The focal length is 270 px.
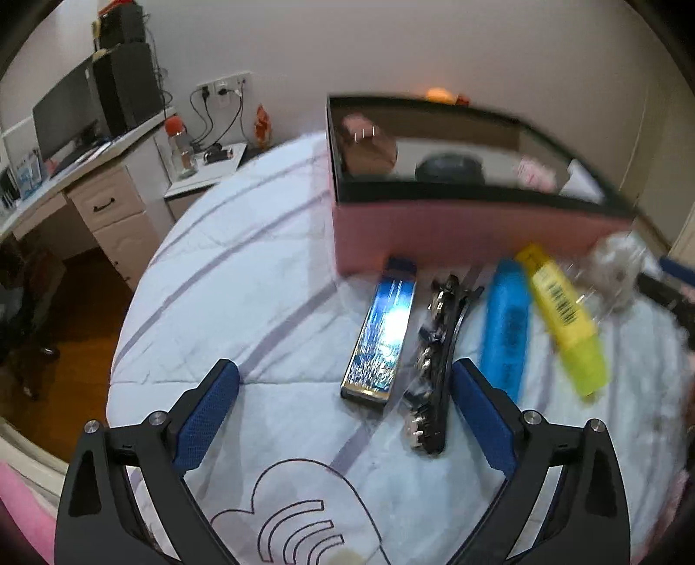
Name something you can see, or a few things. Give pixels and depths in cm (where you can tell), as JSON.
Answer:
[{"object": "yellow highlighter", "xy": [565, 317], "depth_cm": 10.7}, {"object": "shiny blue packet", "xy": [380, 335], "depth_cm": 11.1}, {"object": "monitor", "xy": [65, 113]}, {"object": "clear bag", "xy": [616, 271]}, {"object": "blue marker", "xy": [506, 330], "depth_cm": 10.6}]

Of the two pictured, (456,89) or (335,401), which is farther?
(456,89)

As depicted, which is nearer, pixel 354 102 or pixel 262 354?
pixel 262 354

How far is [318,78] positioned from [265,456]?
1254 mm

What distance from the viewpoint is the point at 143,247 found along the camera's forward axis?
78.0cm

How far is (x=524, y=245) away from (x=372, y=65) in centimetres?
119.3

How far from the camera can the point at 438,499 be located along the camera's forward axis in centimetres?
7.3

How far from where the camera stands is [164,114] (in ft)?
2.45

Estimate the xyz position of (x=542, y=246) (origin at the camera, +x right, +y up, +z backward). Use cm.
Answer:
(13.1, 2.6, -13.7)

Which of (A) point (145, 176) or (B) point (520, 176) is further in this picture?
(A) point (145, 176)

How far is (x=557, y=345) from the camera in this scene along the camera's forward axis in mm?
108

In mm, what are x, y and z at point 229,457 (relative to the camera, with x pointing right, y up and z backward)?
(-45, -69, -85)

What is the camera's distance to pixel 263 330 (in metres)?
0.12

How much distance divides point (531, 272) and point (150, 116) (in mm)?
1217

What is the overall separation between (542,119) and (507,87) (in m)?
0.39

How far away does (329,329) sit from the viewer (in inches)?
4.93

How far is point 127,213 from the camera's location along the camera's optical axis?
659 mm

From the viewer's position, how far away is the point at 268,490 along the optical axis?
0.08m
